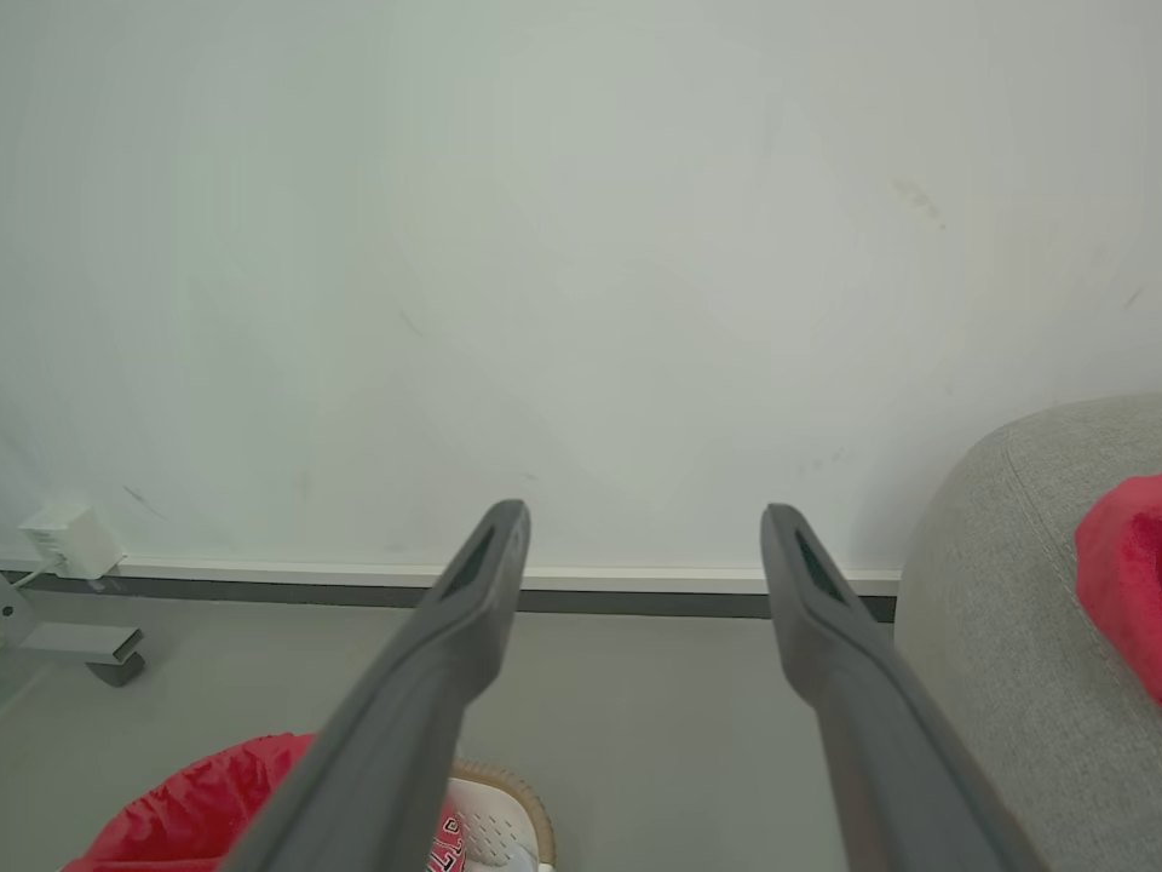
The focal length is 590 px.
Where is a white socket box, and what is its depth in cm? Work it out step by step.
Location: (67, 539)
Endpoints: (45, 507), (97, 581)
Apparent size = sqrt((97 - 45)^2 + (581 - 507)^2) = 90 px
Real size: about 11.8 cm
Distance from the camera = focal length * real size / apparent size = 590 * 11.8 / 90 = 77.4 cm
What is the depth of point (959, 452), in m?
0.52
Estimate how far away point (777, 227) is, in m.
0.44
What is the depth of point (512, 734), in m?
0.59
